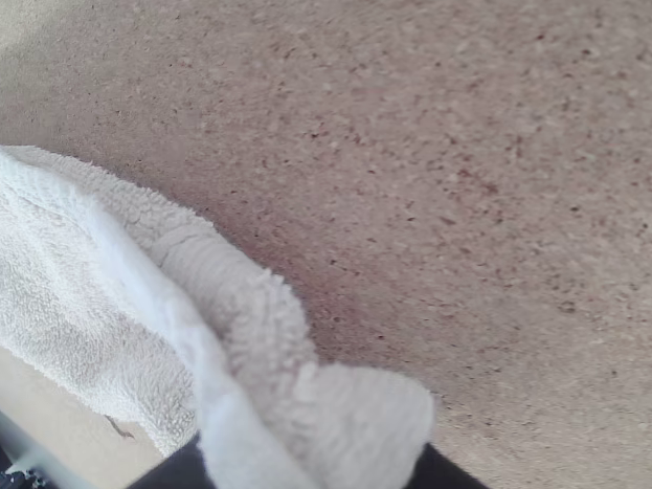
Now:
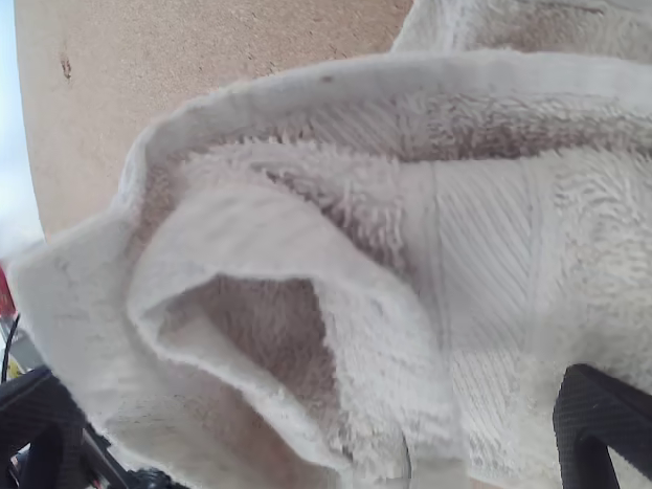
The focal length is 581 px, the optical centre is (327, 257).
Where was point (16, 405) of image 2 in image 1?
on the gripper
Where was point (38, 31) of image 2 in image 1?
out of view
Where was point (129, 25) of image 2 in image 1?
out of view
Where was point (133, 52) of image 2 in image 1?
out of view
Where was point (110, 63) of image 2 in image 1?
out of view
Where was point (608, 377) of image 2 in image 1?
on the gripper
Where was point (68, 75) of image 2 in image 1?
out of view
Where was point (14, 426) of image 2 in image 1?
on the gripper
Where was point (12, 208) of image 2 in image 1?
out of view
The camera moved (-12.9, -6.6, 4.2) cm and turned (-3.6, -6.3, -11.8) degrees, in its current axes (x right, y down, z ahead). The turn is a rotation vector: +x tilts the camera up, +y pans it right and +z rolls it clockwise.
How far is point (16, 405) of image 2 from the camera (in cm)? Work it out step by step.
Same point in image 1: it moves with the camera, so can't triangulate
Depth by eye: about 7.4 cm
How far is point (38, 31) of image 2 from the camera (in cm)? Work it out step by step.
Same point in image 1: out of view, so can't triangulate
Depth by eye: about 31.5 cm
